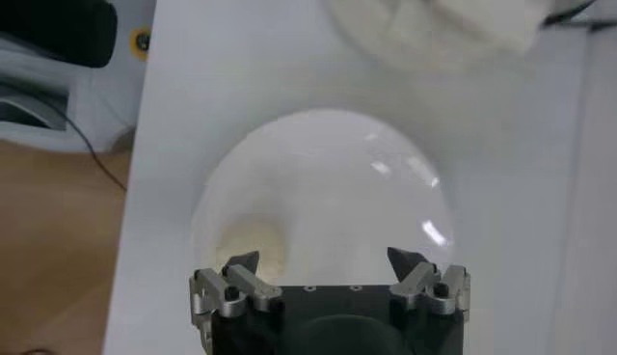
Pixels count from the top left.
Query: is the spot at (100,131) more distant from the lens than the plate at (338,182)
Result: yes
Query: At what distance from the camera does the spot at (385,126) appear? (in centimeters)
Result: 37.4
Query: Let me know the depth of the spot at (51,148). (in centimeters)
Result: 84.5
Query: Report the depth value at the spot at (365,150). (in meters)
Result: 0.383
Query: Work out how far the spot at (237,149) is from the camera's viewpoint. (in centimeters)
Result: 34.1
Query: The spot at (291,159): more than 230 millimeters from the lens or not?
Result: yes
